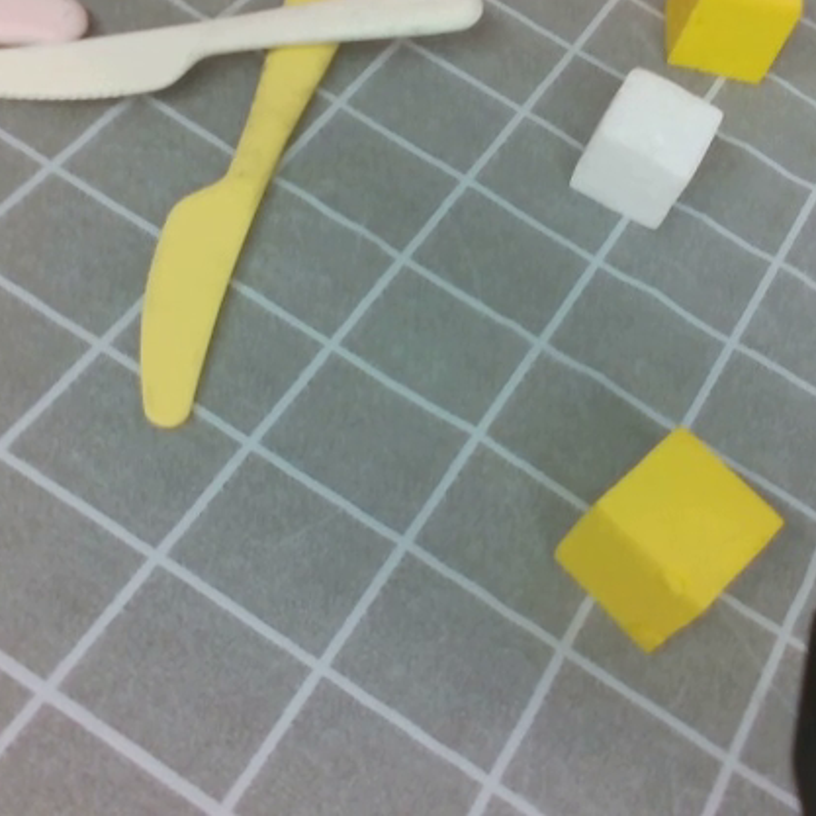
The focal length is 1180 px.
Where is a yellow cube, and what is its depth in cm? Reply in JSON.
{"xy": [664, 537], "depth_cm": 28.0}
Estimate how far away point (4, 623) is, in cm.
27.2
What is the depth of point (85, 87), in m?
0.35
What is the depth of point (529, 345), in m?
0.34
